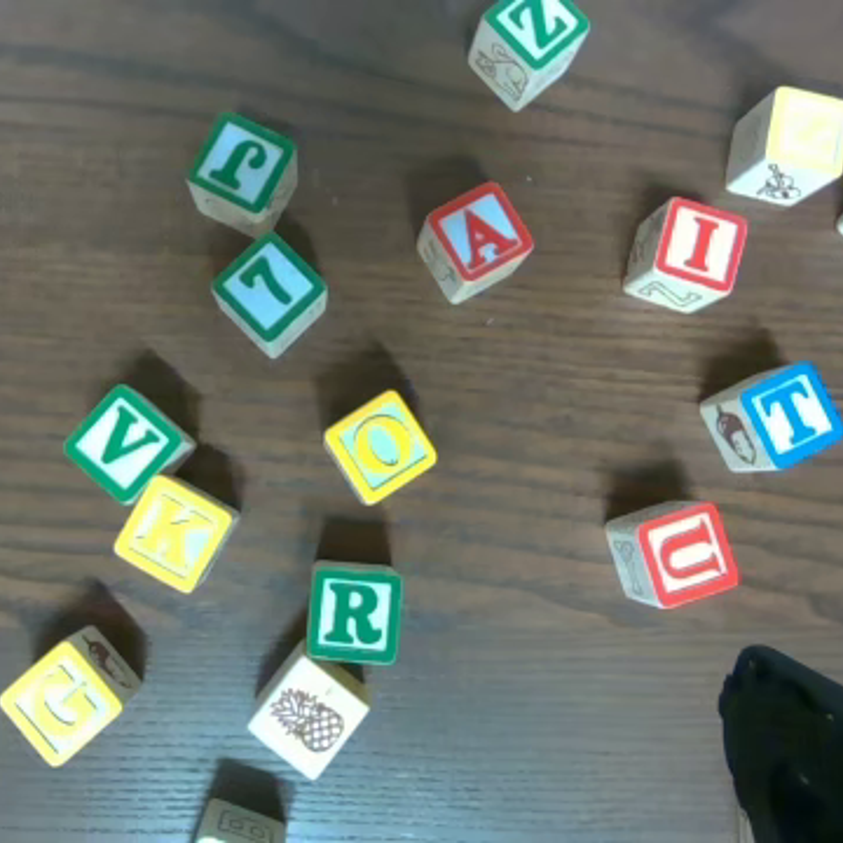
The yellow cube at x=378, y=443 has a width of 1.2 in.
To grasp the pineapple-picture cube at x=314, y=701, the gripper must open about 1.2 in.
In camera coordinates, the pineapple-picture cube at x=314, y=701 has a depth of 9.8 in.
